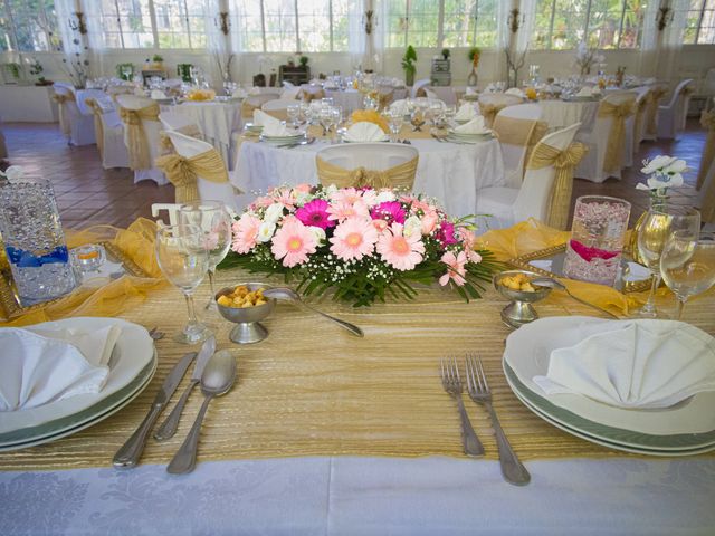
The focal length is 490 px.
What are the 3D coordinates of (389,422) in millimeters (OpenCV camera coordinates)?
(45, 221, 700)

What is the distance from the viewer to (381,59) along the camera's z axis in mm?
10570

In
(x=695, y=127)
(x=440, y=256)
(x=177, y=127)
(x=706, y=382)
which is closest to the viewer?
(x=706, y=382)

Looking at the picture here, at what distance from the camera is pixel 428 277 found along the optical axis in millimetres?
1082

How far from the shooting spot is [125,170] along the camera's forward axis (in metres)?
6.37

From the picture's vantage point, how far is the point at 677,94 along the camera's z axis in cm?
765

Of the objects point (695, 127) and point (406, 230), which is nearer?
point (406, 230)

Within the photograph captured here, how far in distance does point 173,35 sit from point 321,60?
3297 millimetres

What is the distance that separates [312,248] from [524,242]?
0.67 m

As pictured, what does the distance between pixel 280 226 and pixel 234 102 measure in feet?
16.5

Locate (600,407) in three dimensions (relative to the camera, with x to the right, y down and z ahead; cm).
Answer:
(32, 19, 65)

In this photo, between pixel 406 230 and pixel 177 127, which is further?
pixel 177 127

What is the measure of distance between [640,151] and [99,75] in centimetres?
1099

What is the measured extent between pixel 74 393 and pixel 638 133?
834 cm

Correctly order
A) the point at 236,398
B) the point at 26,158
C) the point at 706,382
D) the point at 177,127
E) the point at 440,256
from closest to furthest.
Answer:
the point at 706,382, the point at 236,398, the point at 440,256, the point at 177,127, the point at 26,158

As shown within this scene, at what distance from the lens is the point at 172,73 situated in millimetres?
11055

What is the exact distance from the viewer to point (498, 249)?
53.6 inches

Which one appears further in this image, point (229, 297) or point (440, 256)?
point (440, 256)

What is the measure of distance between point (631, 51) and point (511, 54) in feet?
8.19

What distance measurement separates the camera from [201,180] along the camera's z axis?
277 cm

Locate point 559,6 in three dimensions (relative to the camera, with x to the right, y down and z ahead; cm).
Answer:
(414, -538, 1009)

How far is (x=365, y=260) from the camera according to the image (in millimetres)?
1060

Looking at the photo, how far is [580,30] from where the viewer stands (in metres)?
10.3
